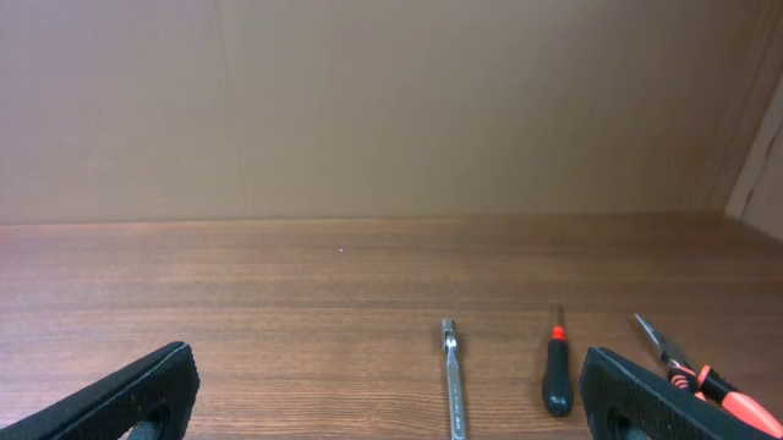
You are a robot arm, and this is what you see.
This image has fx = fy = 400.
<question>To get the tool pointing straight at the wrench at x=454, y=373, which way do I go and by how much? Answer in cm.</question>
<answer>right: 5.5 centimeters and down: 18.4 centimeters</answer>
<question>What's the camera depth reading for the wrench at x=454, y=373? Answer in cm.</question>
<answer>33.2 centimeters</answer>
